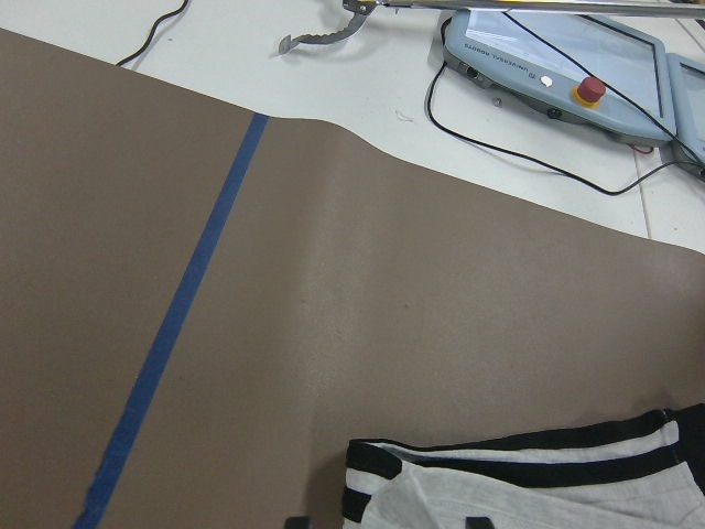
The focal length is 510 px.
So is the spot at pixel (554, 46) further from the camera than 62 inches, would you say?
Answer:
no
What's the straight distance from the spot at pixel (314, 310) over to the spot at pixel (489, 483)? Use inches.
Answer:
5.0
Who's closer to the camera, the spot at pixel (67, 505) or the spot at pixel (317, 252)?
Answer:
spot at pixel (67, 505)
